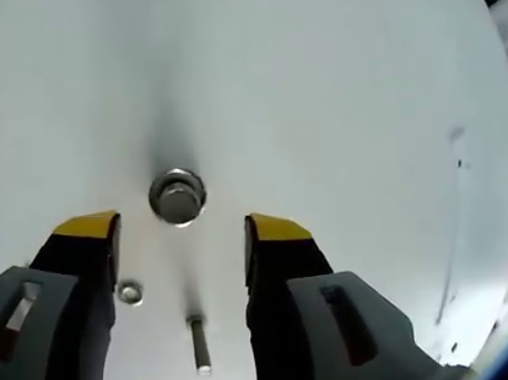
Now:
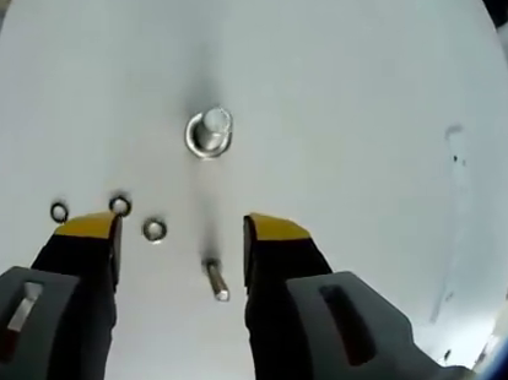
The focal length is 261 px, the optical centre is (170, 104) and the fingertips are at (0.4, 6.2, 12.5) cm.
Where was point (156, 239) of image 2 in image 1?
[134, 301]
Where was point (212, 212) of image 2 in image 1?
[193, 269]
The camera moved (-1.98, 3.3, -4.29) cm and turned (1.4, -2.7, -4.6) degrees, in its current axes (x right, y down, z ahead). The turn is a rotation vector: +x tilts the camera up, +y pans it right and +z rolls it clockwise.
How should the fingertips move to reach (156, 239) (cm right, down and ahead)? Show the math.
Same point in image 1: (134, 301)
Lens distortion: too large to triangulate
Depth ≈ 18.6 cm
Right of the camera ≈ -1.1 cm
Down from the camera ≈ 10.6 cm
Offset = (right, down, depth) − fingertips = (-1.1, 10.6, 18.6) − (0.4, 6.2, 12.5) = (-1.5, 4.4, 6.1) cm
Between the fingers? no
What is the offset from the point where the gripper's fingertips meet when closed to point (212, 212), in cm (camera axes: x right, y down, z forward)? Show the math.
Same point in image 1: (193, 269)
Lens distortion: too large to triangulate
Depth ≈ 19.1 cm
Right of the camera ≈ 3.3 cm
Down from the camera ≈ 8.5 cm
Offset = (right, down, depth) − fingertips = (3.3, 8.5, 19.1) − (0.4, 6.2, 12.5) = (2.9, 2.3, 6.6) cm
Between the fingers? no
